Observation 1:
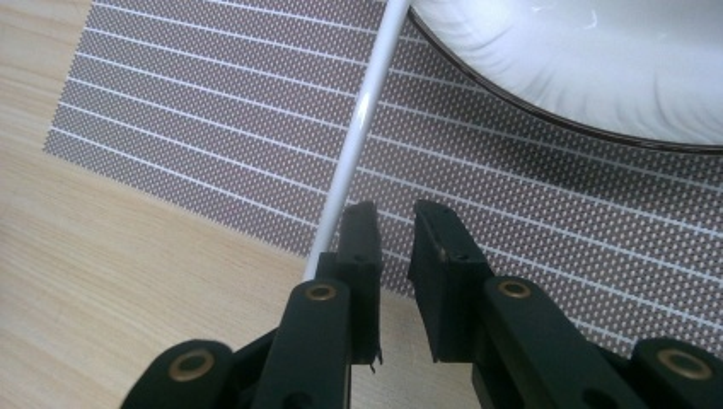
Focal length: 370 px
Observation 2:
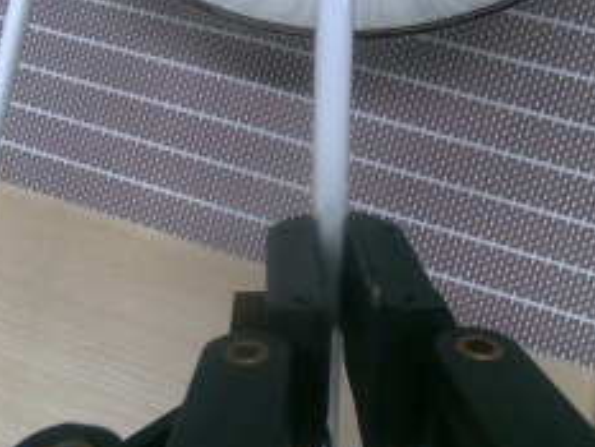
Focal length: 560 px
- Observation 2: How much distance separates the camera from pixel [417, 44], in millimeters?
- 160 millimetres.
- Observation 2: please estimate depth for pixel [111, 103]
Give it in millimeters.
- 172 millimetres.
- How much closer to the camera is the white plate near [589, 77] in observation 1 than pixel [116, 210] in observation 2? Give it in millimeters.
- 64 millimetres.
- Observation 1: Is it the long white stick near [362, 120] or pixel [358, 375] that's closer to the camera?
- The long white stick near [362, 120].
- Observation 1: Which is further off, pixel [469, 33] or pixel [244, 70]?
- Pixel [244, 70].
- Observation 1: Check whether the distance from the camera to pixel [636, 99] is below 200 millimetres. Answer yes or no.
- Yes.
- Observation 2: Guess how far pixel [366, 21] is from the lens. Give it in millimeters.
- 136 millimetres.
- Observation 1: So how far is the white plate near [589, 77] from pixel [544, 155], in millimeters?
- 26 millimetres.
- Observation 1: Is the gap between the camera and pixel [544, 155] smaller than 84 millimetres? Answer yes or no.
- No.
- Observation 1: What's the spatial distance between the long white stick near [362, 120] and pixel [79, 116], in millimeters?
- 157 millimetres.
